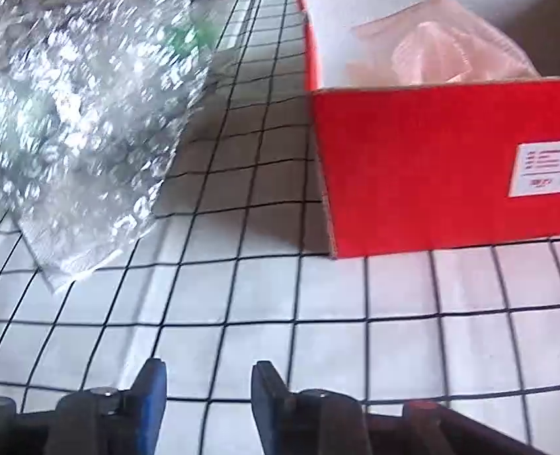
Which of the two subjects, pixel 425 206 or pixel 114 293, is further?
pixel 114 293

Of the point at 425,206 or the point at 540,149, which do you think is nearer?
the point at 540,149

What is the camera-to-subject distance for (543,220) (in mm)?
239

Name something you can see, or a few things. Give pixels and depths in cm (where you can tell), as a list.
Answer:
- red box [517,162]: 21.2 cm
- bubble wrap [46,69]

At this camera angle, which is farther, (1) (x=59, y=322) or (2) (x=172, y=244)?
(2) (x=172, y=244)

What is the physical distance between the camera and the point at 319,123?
0.208m

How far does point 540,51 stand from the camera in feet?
1.186

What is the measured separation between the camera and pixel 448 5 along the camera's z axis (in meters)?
0.265

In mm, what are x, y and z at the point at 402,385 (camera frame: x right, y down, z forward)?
(56, 69, 208)

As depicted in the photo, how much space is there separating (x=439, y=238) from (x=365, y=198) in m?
0.050

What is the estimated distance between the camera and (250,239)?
29.4 centimetres

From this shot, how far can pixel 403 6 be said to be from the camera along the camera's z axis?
0.350 metres

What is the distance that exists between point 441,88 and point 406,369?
0.123 metres

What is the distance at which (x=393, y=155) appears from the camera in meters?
0.216

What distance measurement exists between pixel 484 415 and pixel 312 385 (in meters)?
0.080

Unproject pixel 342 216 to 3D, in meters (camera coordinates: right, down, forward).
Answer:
(0.032, -0.006, 0.246)

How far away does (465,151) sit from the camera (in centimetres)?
21.0

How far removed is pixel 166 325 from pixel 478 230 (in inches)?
6.88
